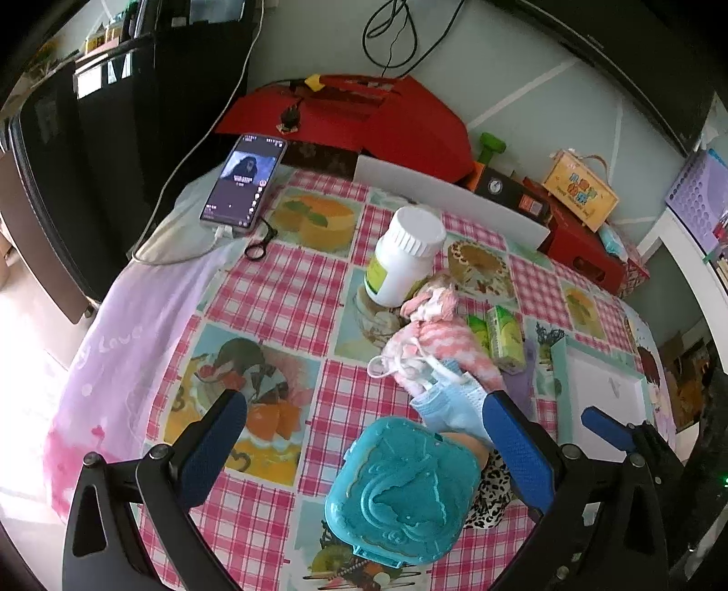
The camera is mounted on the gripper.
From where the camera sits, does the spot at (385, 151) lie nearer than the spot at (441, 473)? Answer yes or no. No
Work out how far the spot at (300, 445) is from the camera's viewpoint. 0.201 metres
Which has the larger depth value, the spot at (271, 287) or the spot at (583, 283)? The spot at (583, 283)
